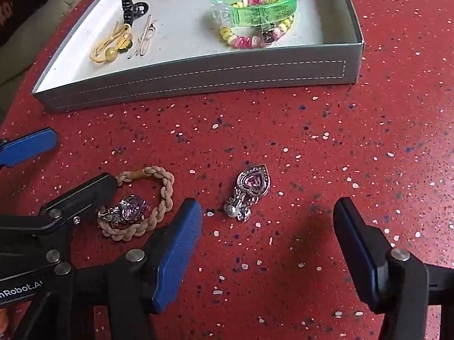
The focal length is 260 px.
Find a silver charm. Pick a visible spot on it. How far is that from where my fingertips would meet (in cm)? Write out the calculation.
Where the fingertips would meet: at (268, 209), depth ≈ 12.9 cm
Silver charm: at (252, 185), depth ≈ 14.2 cm
Ahead = object depth - fingertip depth = 14.2 - 12.9 = 1.3 cm
Right of the fingertips ≈ -0.8 cm
Down from the fingertips ≈ -1.0 cm
Distance = √(ahead² + right² + down²) = √(1.3² + (-0.8)² + (-1.0)²) = 1.8 cm
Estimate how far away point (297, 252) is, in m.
0.125
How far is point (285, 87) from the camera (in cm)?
17.9
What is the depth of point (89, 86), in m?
0.173
